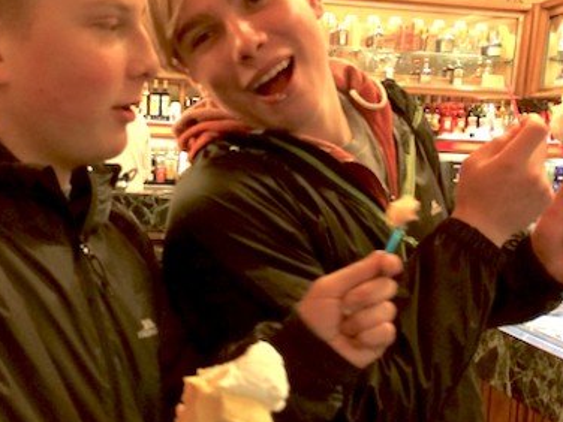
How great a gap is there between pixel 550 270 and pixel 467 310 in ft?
1.14

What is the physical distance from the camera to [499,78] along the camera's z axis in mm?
6296

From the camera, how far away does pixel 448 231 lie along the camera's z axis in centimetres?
111

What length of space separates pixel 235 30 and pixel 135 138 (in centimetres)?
368

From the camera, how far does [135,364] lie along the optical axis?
1.04 meters

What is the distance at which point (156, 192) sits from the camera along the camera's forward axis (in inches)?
226

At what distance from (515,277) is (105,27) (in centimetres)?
86

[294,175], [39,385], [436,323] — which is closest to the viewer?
[39,385]

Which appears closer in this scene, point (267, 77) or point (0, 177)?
point (0, 177)

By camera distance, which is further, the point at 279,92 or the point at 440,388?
the point at 279,92

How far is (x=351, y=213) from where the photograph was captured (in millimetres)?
1272

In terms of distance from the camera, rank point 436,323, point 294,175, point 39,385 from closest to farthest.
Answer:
1. point 39,385
2. point 436,323
3. point 294,175

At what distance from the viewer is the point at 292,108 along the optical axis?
1349 millimetres

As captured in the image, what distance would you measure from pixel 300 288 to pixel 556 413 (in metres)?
2.36

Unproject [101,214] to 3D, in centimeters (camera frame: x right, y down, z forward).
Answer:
(-28, 1, 110)

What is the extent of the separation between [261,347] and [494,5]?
240 inches

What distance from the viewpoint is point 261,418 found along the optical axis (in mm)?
706

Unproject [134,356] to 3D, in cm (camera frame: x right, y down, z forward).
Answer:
(-21, 21, 104)

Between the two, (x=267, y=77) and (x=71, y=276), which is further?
(x=267, y=77)

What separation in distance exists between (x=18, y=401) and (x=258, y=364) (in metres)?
0.33

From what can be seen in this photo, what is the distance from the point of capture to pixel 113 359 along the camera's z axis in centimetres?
100

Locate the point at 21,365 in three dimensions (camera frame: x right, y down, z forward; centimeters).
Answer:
(-32, 19, 87)

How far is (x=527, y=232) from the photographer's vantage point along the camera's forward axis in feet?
5.10
